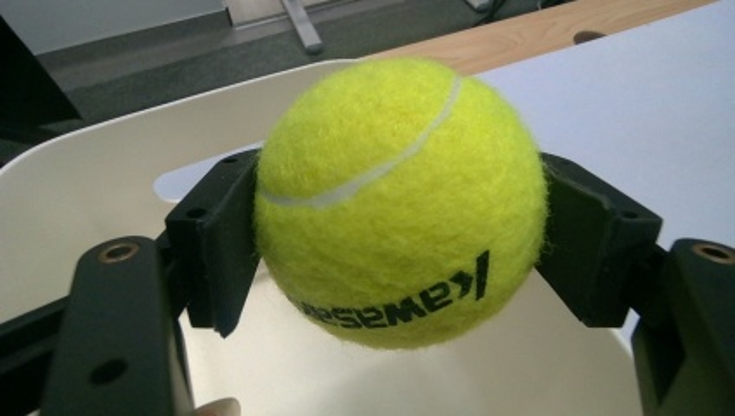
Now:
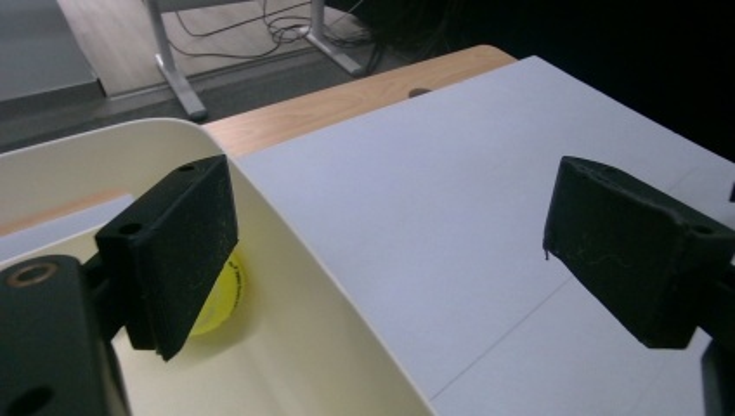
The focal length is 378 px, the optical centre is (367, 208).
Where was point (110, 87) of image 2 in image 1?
[236, 16]
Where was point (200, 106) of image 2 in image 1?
[316, 39]
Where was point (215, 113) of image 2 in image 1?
[331, 47]
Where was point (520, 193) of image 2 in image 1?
[723, 176]
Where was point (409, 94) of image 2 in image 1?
[575, 39]
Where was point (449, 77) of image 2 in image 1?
[627, 17]
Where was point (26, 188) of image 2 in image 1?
[220, 128]
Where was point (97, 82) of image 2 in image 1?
[226, 11]
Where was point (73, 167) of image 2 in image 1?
[262, 109]
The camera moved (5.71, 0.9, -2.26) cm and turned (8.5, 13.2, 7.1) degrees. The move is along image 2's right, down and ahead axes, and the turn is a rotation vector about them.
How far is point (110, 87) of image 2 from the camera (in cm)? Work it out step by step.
Match in image 1: (236, 16)
Lens distortion: small
Without the rotation = (236, 16) rotated by (-8.5, -13.2, -7.1) degrees = (118, 88)
Parallax in x = 118 - 110 = 8 px, too small to triangulate
Estimated depth ≈ 158.4 cm
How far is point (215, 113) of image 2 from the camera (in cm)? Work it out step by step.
Match in image 1: (331, 47)
Lens distortion: small
Without the rotation = (331, 47) rotated by (-8.5, -13.2, -7.1) degrees = (227, 114)
Parallax in x = 227 - 215 = 12 px
Pixels from centre = 227 - 367 = -140 px
Depth = (focal length × move right - pixels from centre × move ahead) / parallax = (378 × 5.71 - (-140) × (-2.26)) / 12 = (2158.38 - 316.4) / 12 = 1841.98 / 12 = 153.5 cm
